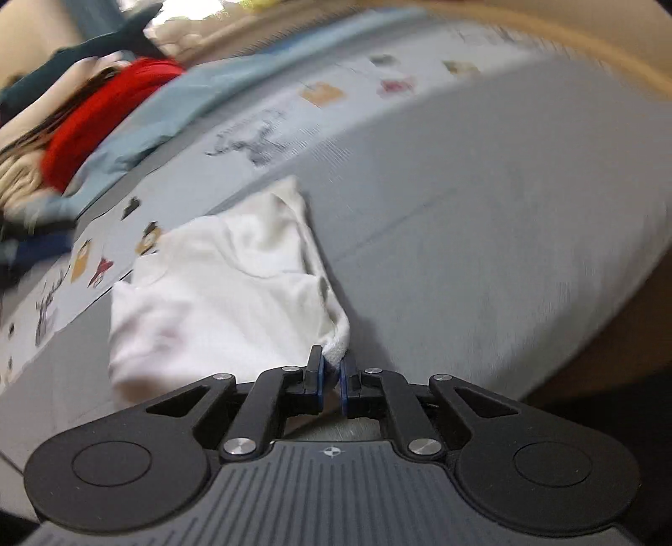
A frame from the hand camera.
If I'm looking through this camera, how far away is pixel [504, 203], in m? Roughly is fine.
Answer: 0.26 m
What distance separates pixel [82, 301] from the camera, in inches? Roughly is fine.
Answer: 17 in
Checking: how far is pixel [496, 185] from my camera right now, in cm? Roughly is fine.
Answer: 27 cm
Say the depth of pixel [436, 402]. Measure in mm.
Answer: 81 mm
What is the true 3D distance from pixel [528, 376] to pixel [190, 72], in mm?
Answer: 965 mm
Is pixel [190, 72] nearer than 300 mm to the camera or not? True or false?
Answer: false
